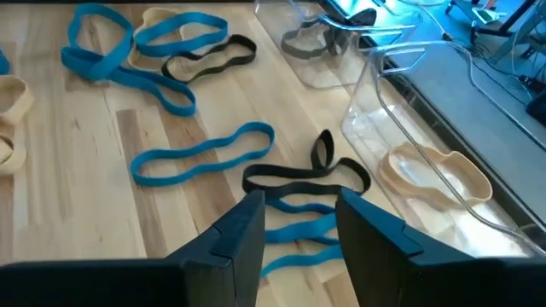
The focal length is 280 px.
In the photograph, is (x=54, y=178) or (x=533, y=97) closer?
(x=54, y=178)

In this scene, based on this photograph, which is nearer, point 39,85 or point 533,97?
point 39,85

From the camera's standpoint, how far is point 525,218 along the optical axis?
33.5cm

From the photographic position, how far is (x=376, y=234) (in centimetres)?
7.0

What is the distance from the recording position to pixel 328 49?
0.46m

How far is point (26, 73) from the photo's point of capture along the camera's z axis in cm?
30.6

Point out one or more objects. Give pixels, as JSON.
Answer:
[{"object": "black band", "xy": [303, 174]}]

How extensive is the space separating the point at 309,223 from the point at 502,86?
9.630 feet

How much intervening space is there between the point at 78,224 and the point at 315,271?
209 millimetres

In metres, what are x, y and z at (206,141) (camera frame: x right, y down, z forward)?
(-0.075, -0.014, 0.293)

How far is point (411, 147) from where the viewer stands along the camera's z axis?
1.201 feet

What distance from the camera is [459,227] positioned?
0.32 meters

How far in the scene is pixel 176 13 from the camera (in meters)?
0.41

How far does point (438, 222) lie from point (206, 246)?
330 millimetres

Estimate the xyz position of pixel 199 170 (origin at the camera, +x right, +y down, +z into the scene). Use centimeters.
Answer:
(-8.0, 1.6, 28.0)

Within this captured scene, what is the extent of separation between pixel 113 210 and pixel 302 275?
17.9cm

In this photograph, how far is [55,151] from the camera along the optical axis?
262 millimetres

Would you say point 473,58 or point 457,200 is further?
point 473,58
